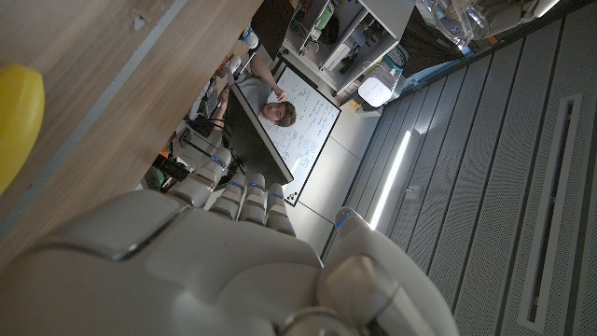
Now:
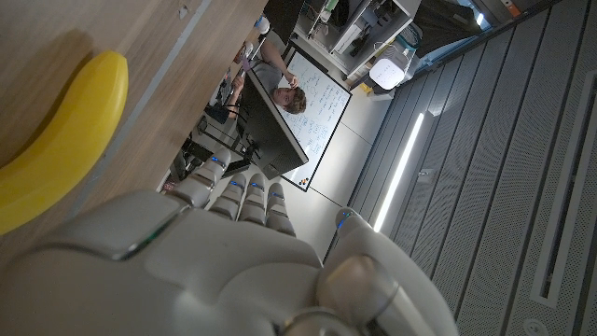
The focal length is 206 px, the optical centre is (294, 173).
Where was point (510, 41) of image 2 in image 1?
[489, 67]
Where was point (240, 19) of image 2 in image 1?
[218, 33]
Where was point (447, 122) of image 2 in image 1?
[432, 141]
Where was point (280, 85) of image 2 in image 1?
[270, 100]
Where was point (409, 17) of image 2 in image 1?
[395, 39]
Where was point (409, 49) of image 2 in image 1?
[395, 69]
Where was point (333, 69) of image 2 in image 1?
[323, 85]
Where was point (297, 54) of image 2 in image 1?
[287, 69]
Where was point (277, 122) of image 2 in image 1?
[260, 137]
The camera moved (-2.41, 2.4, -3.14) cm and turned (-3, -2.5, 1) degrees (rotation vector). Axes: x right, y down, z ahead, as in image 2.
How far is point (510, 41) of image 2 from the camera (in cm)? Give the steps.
In image 1: (489, 67)
Lens distortion: small, but non-square pixels can throw off triangulation
Estimated depth ≈ 164.9 cm
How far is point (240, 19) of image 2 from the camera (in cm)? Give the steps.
In image 1: (218, 33)
Lens distortion: small, but non-square pixels can throw off triangulation
Estimated depth ≈ 44.8 cm
